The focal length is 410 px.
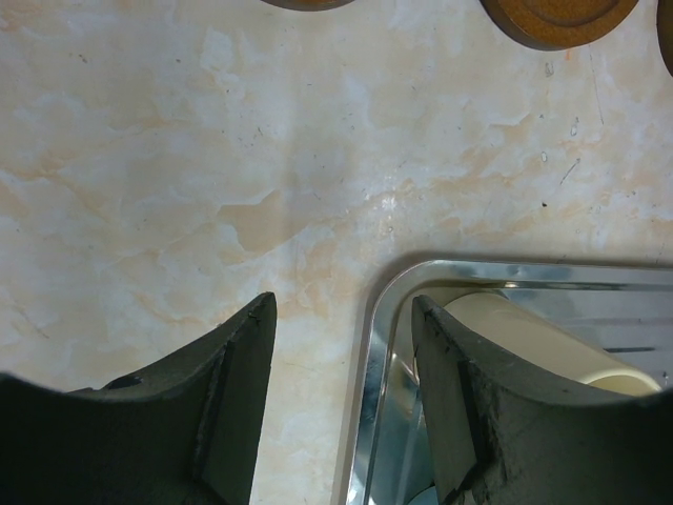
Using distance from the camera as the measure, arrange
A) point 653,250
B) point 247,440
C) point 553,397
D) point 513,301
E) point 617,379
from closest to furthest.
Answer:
point 553,397 < point 247,440 < point 617,379 < point 513,301 < point 653,250

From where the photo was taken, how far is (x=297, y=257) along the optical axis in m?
0.213

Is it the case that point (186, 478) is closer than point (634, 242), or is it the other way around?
point (186, 478)

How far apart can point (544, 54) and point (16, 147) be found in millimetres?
258

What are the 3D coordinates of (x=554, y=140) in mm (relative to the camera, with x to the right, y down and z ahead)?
(123, -65, 236)

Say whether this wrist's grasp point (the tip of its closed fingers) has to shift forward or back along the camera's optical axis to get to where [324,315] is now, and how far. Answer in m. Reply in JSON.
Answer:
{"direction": "forward", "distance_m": 0.077}

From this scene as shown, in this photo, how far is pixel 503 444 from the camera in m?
0.064

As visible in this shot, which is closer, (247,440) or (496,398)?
(496,398)

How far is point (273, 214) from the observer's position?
204 millimetres

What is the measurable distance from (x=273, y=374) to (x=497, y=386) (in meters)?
0.174

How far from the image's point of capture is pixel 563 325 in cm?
27.5

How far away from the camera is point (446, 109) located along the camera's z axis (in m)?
0.214

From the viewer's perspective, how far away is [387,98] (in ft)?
0.669

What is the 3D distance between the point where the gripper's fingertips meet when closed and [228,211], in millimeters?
83

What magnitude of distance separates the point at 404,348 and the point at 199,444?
0.183 metres

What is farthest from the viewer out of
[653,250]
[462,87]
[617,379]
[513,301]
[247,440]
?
[653,250]

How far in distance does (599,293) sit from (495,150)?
5.15 inches

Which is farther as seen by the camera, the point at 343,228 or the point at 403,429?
the point at 403,429

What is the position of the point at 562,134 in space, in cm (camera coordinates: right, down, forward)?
(12.8, -6.9, 23.7)

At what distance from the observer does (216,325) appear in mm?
211

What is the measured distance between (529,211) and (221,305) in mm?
184

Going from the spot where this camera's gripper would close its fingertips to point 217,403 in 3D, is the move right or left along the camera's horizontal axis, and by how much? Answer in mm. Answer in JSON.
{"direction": "left", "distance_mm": 26}

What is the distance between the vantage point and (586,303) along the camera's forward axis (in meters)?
0.275

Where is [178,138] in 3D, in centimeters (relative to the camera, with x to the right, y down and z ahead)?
(-7.3, -5.1, 18.3)

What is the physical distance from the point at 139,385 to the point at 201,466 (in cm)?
1.9

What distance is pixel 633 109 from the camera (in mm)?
246

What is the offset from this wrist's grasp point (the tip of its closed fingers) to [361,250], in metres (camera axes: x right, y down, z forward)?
(0.009, -0.020, 0.072)
